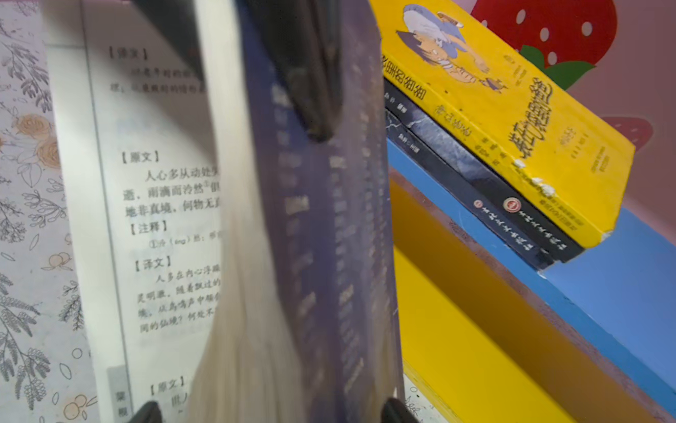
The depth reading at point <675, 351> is 24 centimeters.
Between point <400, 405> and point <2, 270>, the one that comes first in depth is point <400, 405>.
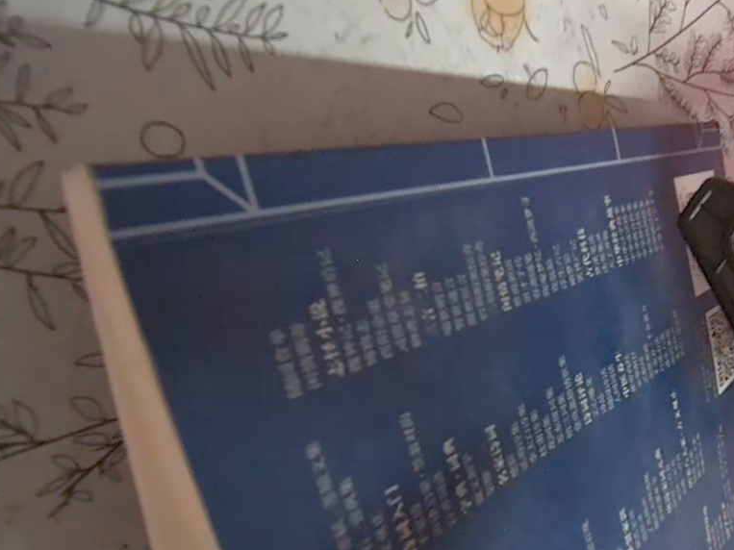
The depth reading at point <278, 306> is 10 centimeters.
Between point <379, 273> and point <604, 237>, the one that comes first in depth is point <379, 273>.
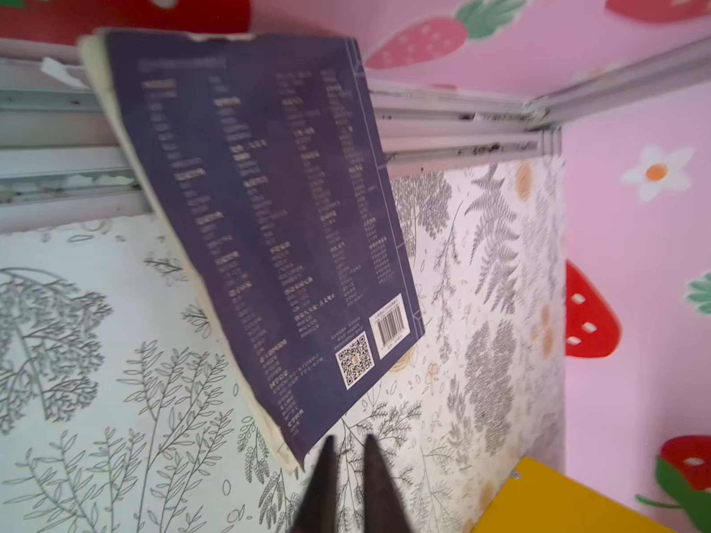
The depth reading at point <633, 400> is 44 centimeters.
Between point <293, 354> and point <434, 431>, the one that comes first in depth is point <293, 354>.
